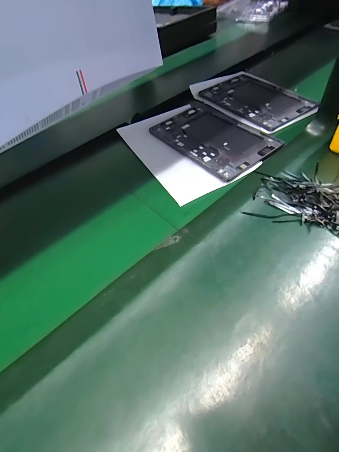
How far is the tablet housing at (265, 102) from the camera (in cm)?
65.1
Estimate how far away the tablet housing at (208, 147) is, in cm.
56.1
